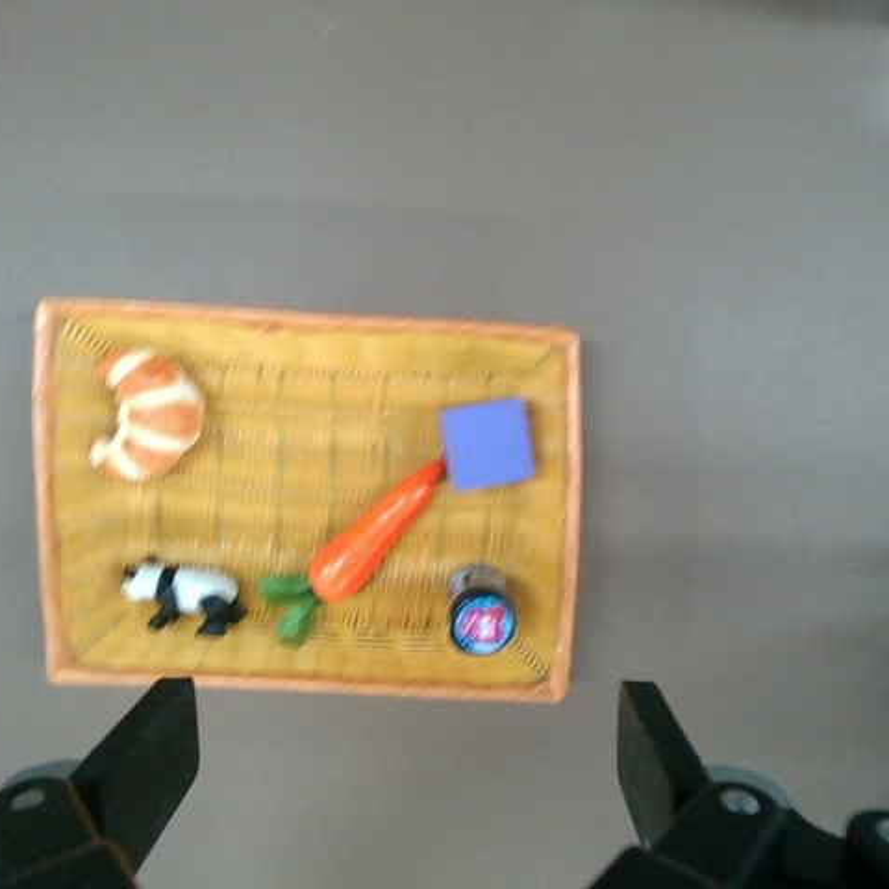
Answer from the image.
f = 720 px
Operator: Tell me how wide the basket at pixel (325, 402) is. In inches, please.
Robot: Maybe 10.8 inches.
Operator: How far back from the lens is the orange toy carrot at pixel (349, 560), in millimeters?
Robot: About 552 millimeters.
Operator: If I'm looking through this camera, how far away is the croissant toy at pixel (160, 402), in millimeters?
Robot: Looks like 529 millimeters.
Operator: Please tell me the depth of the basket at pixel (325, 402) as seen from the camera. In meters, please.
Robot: About 0.581 meters from the camera.
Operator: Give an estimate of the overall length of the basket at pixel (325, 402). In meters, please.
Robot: I'd say 0.398 meters.
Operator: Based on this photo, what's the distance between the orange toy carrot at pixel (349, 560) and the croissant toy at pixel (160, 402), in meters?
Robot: About 0.183 meters, straight-line.
